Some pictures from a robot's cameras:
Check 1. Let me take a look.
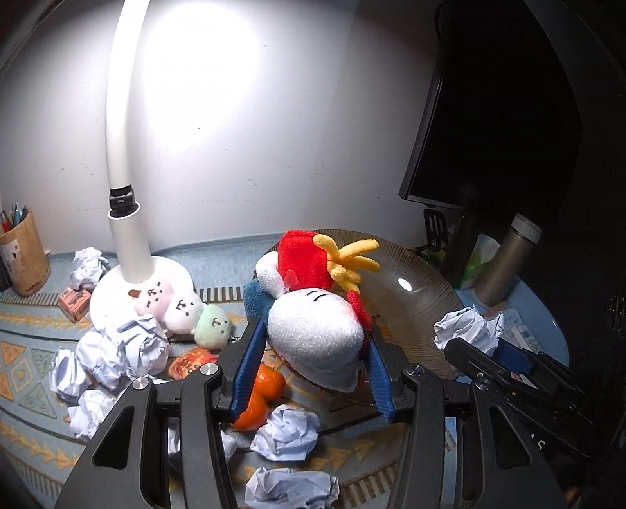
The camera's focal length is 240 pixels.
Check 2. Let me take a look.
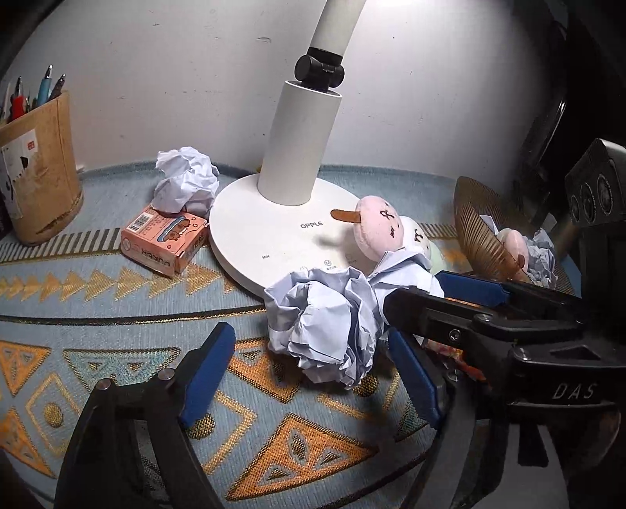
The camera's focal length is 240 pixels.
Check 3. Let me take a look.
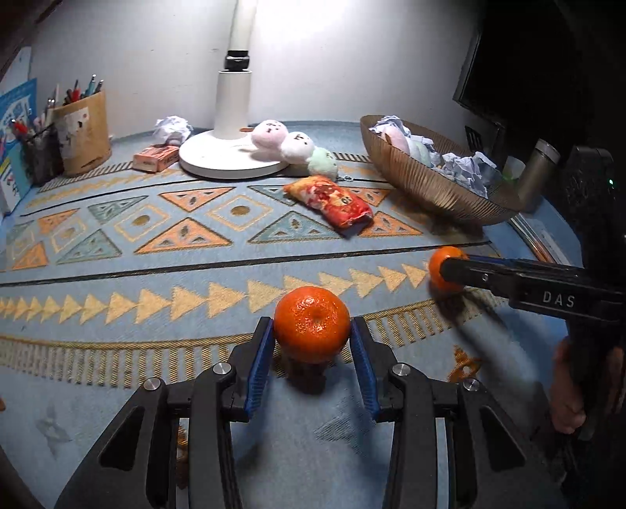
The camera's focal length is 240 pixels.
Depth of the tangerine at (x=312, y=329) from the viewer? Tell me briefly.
10.7 centimetres.

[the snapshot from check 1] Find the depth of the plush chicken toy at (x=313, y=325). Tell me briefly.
The depth is 9.5 centimetres.

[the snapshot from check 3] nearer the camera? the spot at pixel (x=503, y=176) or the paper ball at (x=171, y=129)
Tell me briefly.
Looks like the paper ball at (x=171, y=129).

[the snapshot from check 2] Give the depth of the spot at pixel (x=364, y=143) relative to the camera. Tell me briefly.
26.6 centimetres.

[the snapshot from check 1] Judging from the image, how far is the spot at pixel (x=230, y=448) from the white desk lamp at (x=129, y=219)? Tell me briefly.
roughly 25.6 centimetres

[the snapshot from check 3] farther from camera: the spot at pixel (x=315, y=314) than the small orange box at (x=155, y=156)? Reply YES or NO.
NO

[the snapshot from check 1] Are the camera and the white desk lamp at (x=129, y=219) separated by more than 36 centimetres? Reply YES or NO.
NO

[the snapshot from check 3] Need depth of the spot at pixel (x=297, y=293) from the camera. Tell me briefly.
Roughly 11.9 centimetres from the viewpoint.

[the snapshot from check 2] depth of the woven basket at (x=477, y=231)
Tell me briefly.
It's 19.6 centimetres away.

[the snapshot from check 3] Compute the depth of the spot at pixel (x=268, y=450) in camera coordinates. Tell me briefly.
9.5 centimetres.

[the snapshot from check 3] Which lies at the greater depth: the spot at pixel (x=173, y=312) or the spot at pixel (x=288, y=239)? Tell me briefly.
The spot at pixel (x=288, y=239) is the more distant one.

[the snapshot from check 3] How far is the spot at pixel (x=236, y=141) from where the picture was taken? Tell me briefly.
Roughly 28.9 centimetres.

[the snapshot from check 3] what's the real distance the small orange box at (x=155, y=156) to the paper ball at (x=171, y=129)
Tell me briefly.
That's roughly 4.6 centimetres.

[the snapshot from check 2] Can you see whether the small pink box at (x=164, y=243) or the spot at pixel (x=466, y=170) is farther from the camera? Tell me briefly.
Looks like the spot at pixel (x=466, y=170).

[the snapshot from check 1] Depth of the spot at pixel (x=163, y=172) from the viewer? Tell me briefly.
The camera is 27.0 centimetres from the spot at pixel (x=163, y=172).

